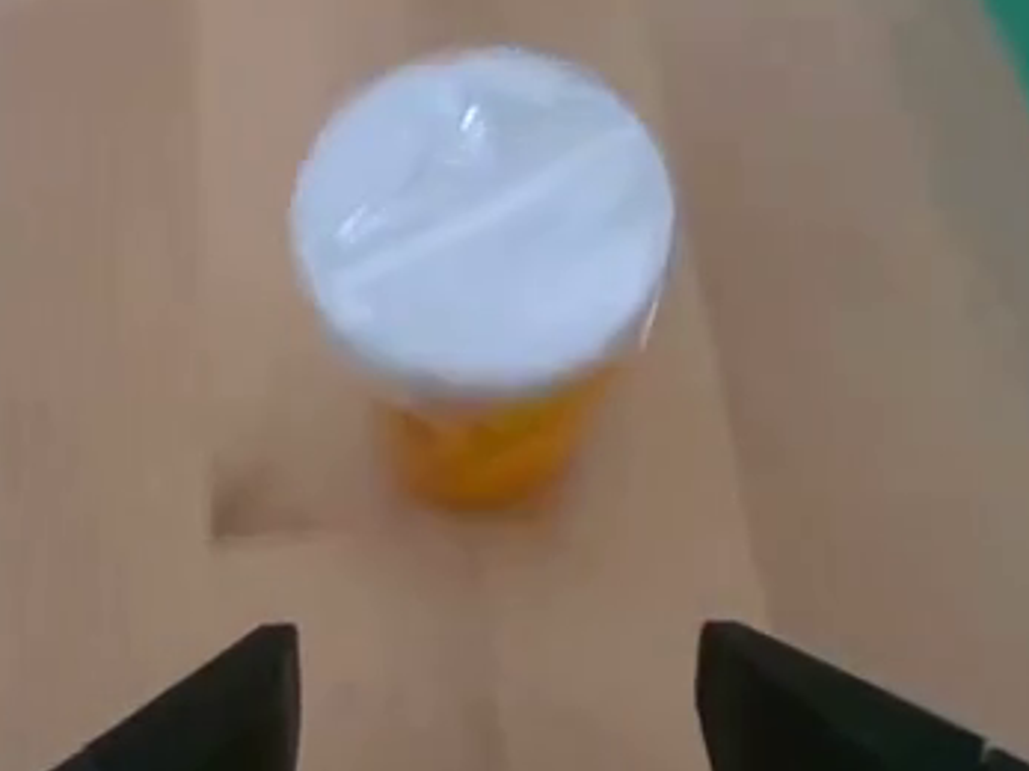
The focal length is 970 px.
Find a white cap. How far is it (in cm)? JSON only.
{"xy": [484, 188], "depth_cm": 11.1}
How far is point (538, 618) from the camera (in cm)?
16.5
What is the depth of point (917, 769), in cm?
6.9
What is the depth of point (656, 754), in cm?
15.8
